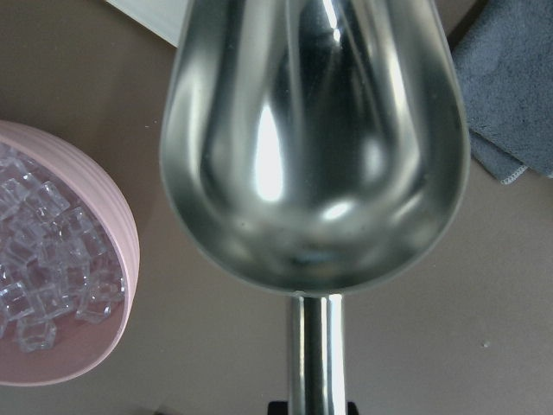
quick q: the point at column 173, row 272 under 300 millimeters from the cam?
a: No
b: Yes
a
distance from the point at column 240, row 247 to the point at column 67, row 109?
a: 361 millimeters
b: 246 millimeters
b
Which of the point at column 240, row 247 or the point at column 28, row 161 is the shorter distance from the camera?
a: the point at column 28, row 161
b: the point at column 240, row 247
b
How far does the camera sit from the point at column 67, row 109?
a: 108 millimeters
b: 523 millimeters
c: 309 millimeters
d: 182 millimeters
c
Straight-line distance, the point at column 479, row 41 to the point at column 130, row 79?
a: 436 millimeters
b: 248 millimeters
b
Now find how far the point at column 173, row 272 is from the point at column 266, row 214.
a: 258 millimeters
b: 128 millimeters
a
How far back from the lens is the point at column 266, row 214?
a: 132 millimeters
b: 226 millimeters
a
